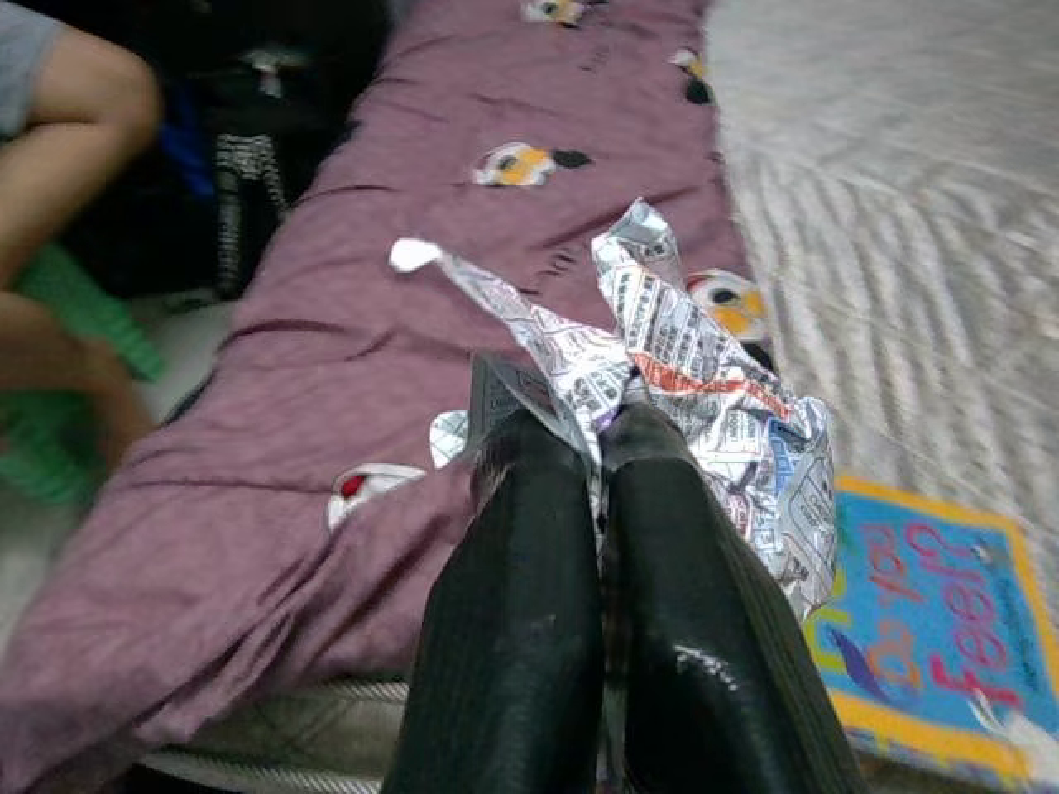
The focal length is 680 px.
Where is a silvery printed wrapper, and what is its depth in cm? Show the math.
Position in the image: (758, 445)
Edges: (614, 225), (835, 546)
Apparent size = √((835 − 614)² + (546 − 225)²) = 390 px
Actual size ≈ 7.1 cm
Distance from the camera = focal length × actual size ÷ apparent size = 680 × 7.1 ÷ 390 = 12.4 cm
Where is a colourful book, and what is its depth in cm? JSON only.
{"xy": [932, 644], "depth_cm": 35.7}
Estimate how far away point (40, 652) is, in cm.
40.1
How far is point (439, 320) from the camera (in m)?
0.571
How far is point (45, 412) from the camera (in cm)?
93.7
